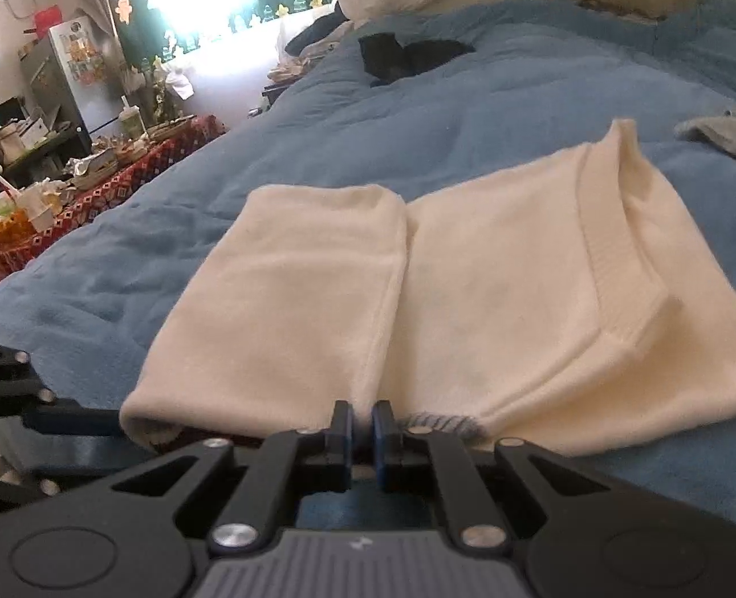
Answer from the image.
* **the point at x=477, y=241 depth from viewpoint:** 190 millimeters.
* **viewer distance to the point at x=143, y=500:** 59 millimeters.
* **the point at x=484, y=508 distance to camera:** 64 millimeters.
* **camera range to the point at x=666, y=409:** 101 millimeters.
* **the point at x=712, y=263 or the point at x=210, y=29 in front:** The point at x=712, y=263.
